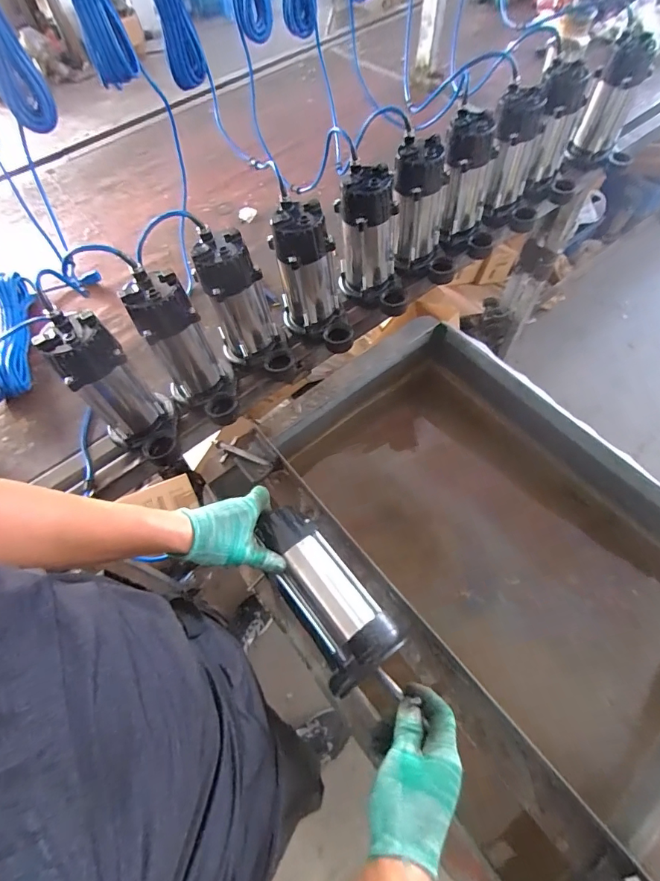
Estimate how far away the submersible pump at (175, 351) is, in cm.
70.1
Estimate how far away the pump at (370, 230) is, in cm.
80.3
